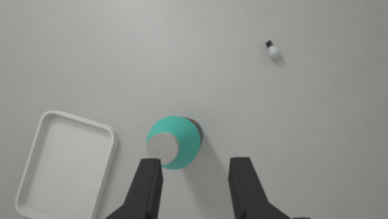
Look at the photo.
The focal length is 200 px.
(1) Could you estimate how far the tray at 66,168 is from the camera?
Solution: In this image, the depth of the tray at 66,168 is roughly 39.0 centimetres.
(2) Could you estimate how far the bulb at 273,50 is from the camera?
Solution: In this image, the depth of the bulb at 273,50 is roughly 35.7 centimetres.
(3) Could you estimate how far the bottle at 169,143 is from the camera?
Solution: In this image, the depth of the bottle at 169,143 is roughly 19.1 centimetres.
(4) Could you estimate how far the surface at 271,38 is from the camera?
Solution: In this image, the depth of the surface at 271,38 is roughly 37.6 centimetres.
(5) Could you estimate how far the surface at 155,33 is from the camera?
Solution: In this image, the depth of the surface at 155,33 is roughly 39.5 centimetres.
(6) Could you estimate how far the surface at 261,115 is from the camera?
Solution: In this image, the depth of the surface at 261,115 is roughly 36.9 centimetres.
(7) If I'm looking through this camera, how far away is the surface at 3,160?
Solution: The z-distance from the camera to the surface at 3,160 is 40.5 centimetres.
